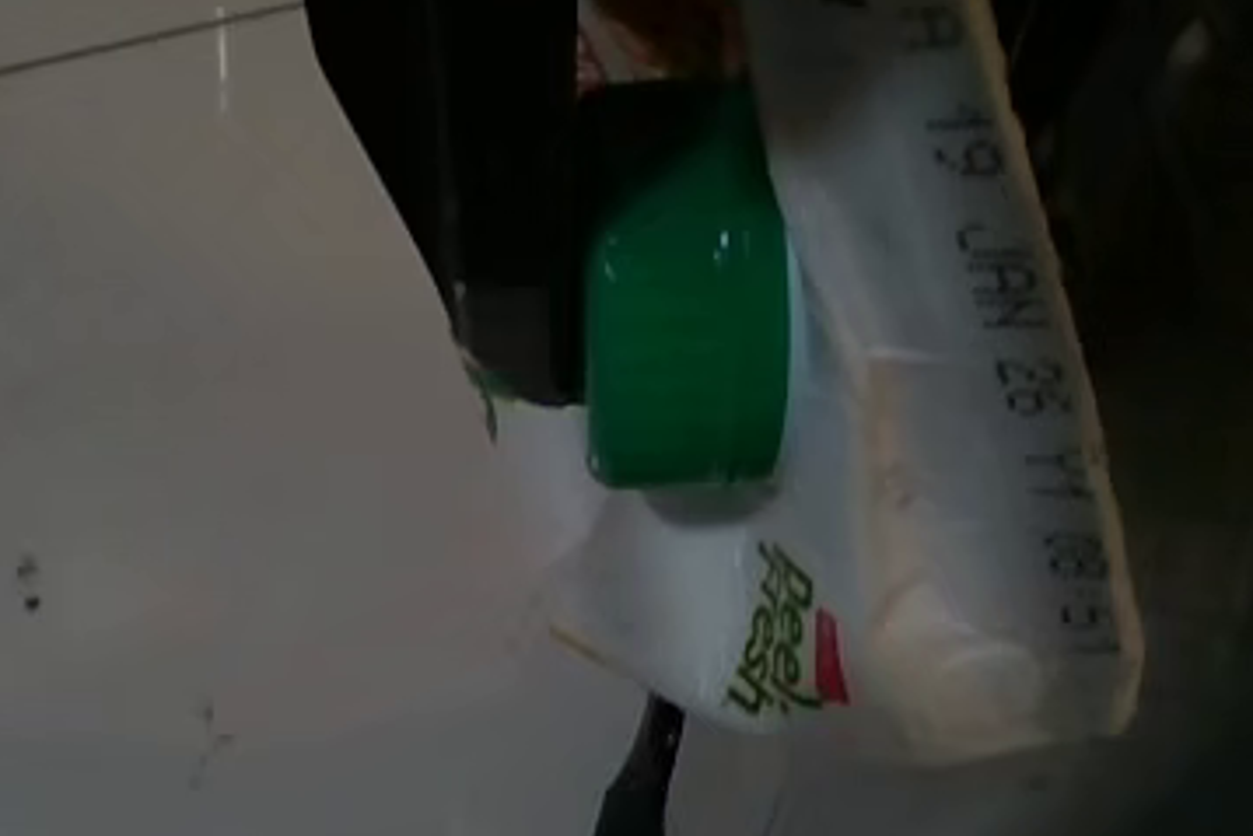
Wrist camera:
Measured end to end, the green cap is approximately 2.1cm.
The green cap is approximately 1.2cm in width.
